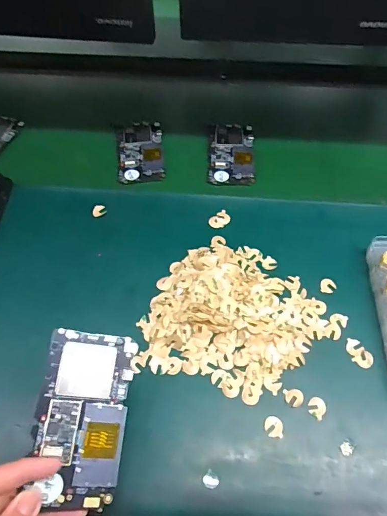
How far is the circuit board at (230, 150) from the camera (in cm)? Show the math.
Opposite edges: (230, 124), (230, 184)
Physical span ≈ 8.7 cm
Span in the image = 184 − 124 = 60 px
Focal length ≈ 390 px
Distance from the camera = focal length × physical span / span in the image = 390 × 8.7 / 60 = 56.5 cm
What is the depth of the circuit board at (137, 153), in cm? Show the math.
Opposite edges: (141, 122), (140, 182)
Physical span ≈ 8.7 cm
Span in the image = √((141 − 140)² + (182 − 122)²) = 60 px
Distance from the camera = focal length × physical span / span in the image = 390 × 8.7 / 60 = 56.5 cm
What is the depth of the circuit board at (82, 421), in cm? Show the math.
Opposite edges: (92, 333), (64, 510)
Physical span ≈ 13.8 cm
Span in the image = √((92 − 64)² + (510 − 333)²) = 179 px
Distance from the camera = focal length × physical span / span in the image = 390 × 13.8 / 179 = 30.1 cm
